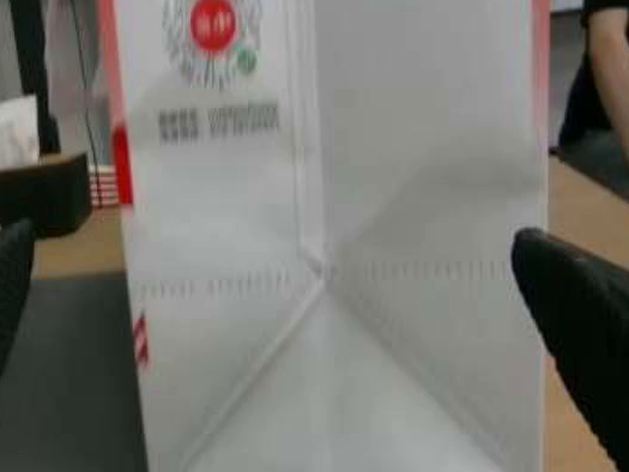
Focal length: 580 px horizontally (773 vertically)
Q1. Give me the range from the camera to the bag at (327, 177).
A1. roughly 26.8 centimetres

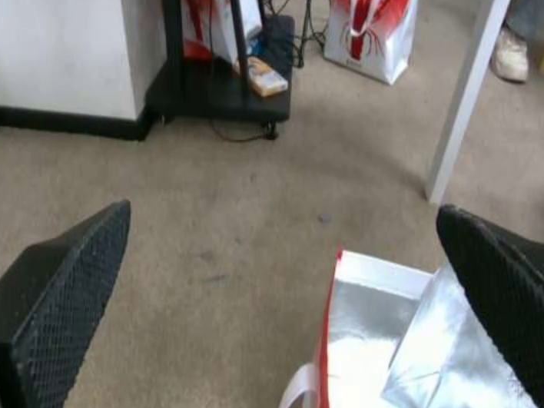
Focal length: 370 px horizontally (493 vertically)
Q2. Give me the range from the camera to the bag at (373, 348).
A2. roughly 44.1 centimetres

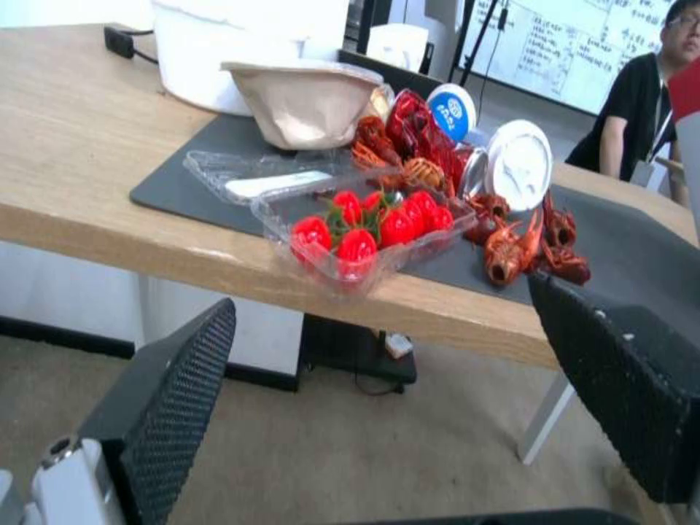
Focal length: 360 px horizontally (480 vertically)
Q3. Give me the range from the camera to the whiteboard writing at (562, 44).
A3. roughly 233.7 centimetres

